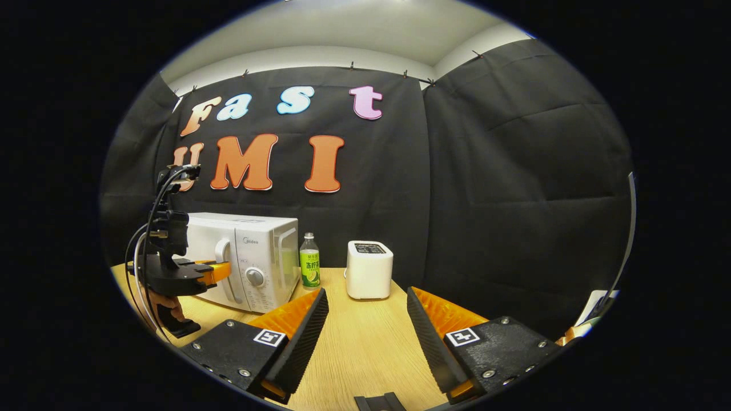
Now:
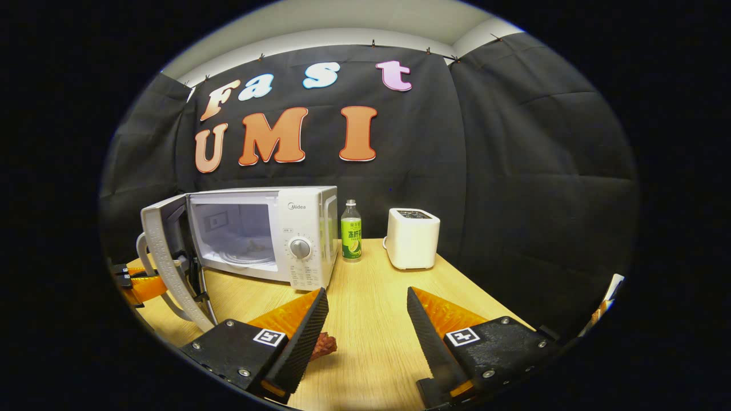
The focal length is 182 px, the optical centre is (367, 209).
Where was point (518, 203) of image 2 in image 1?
[482, 232]
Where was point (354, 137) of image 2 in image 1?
[320, 167]
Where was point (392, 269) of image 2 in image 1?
[348, 298]
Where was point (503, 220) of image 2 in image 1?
[467, 248]
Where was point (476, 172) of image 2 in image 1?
[440, 202]
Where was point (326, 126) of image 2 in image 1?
[294, 155]
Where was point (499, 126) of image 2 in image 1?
[466, 154]
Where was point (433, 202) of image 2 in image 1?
[396, 233]
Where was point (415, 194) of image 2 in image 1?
[378, 225]
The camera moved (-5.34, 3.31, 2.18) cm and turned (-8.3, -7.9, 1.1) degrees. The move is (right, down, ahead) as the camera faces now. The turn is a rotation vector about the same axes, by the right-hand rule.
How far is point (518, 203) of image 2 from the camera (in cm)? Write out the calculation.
In image 1: (482, 232)
Lens distortion: too large to triangulate
Estimated depth ≈ 51.2 cm
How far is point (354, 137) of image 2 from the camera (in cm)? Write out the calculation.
In image 1: (320, 167)
Lens distortion: too large to triangulate
Estimated depth ≈ 71.3 cm
